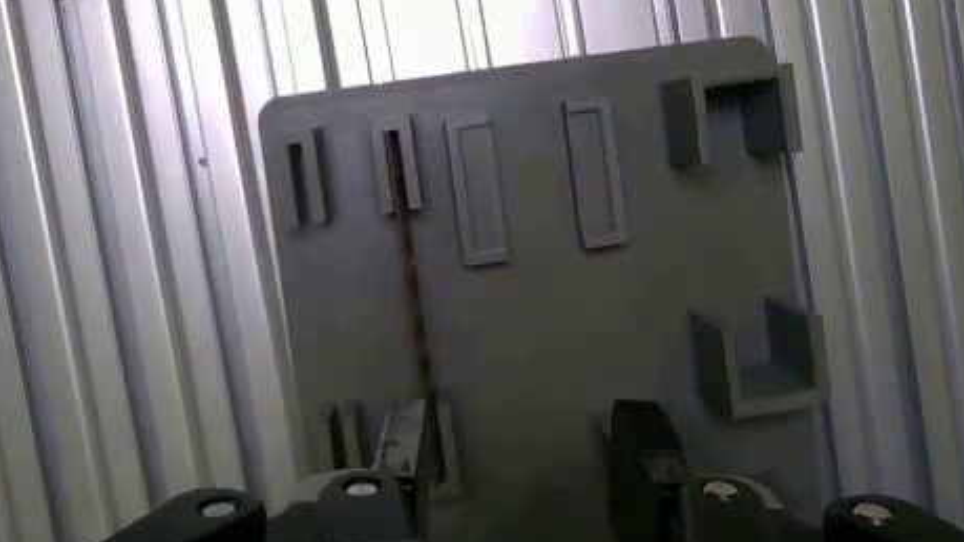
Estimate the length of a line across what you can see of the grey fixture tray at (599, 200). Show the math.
True size ≈ 20.5 cm
Edges: (295, 362), (797, 295)
Size in pixels = √((797 - 295)² + (362 - 295)²) = 506 px
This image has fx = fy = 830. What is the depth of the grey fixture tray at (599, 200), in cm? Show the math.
Depth = focal length × true size / size in pixels = 830 × 20.5 / 506 = 33.6 cm
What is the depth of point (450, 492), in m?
0.319
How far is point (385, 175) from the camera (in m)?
0.307
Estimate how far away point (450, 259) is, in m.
0.330
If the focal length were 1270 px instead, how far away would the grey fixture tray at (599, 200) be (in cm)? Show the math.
Depth = focal length × true size / size in pixels = 1270 × 20.5 / 506 = 51.5 cm
